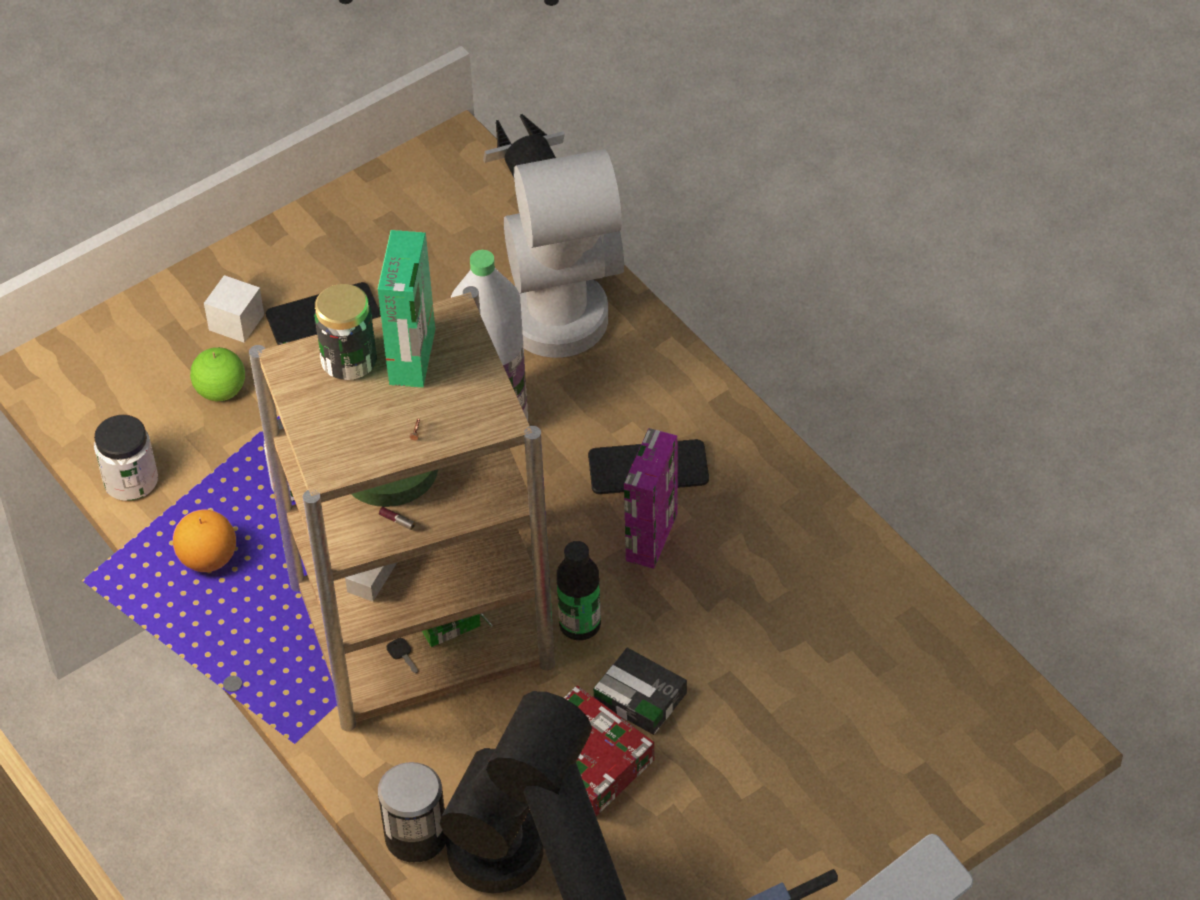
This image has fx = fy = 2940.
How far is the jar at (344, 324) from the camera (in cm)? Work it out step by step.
Physical span: about 11.1 cm
Edges: (339, 284), (351, 379)
Span in pixels = sqrt((351 - 339)^2 + (379 - 284)^2) = 96 px
Depth = focal length * physical span / span in pixels = 2940 * 11.1 / 96 = 339.9 cm
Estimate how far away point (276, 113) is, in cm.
523.6
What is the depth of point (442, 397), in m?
3.281
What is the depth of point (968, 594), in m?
4.545
